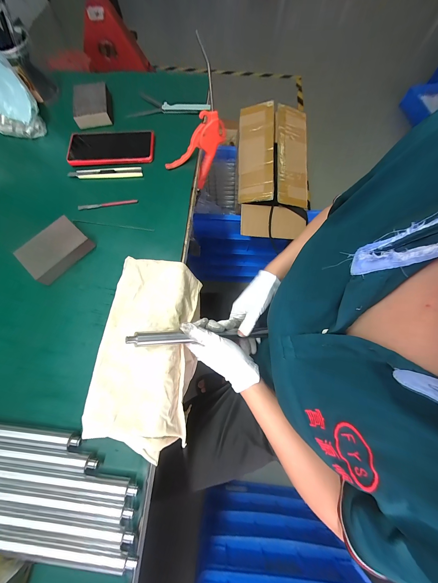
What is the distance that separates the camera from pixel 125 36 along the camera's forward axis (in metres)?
1.054

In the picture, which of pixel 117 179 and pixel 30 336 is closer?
pixel 30 336

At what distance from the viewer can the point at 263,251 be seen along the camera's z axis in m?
0.823

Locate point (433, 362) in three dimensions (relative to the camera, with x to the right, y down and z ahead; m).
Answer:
(0.149, 0.049, 0.147)

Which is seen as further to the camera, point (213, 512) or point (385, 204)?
point (213, 512)

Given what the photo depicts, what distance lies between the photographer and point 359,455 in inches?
6.86

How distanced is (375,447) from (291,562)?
661 mm

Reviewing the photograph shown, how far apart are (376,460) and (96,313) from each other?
35.5 centimetres

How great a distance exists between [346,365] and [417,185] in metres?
0.159

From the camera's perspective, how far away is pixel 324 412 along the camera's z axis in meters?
0.200

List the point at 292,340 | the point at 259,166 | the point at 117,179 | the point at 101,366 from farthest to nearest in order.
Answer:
the point at 259,166, the point at 117,179, the point at 101,366, the point at 292,340

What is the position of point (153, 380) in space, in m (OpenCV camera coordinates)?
(-0.087, 0.118, 0.282)

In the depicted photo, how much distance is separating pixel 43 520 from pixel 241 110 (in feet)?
2.883

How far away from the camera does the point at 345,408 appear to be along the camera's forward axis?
0.606 feet

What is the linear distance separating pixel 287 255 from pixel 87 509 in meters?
0.434

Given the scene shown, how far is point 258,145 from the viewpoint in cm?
59.5

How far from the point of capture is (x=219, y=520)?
63.2 centimetres

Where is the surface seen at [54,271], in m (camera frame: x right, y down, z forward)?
(-0.251, -0.031, 0.324)

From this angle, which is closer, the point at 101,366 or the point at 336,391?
the point at 336,391

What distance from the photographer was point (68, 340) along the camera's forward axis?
0.986 feet

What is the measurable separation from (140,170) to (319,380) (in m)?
0.438

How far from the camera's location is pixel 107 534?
0.228 meters

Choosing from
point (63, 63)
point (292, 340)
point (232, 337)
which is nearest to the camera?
point (292, 340)
